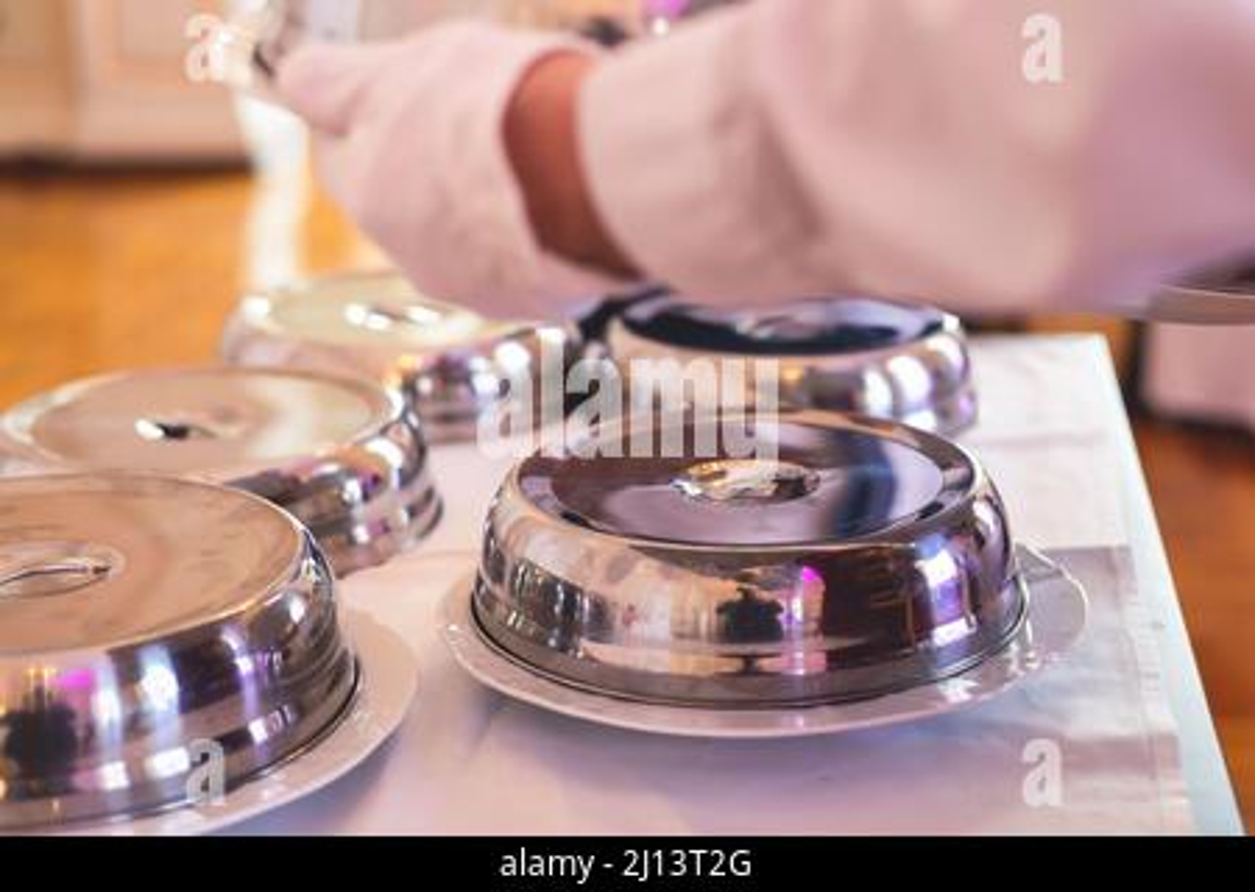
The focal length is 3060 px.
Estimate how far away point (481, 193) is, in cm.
120.5
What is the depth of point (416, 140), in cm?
121.8
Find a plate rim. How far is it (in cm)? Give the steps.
Location: (787, 720)
Endpoints: (464, 670), (1077, 642)
Apparent size = sqrt((1077 - 464)^2 + (670 - 642)^2) = 614 px
Real size ≈ 27.6 cm
Distance from the camera = focal length * real size / apparent size = 3060 * 27.6 / 614 = 137.6 cm
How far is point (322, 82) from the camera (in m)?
1.261
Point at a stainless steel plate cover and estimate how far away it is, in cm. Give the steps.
Location: (754, 570)
Endpoints: (481, 581), (1010, 558)
Apparent size = sqrt((1010 - 481)^2 + (581 - 558)^2) = 529 px
Real size ≈ 23.9 cm
Distance from the camera = focal length * real size / apparent size = 3060 * 23.9 / 529 = 138.2 cm
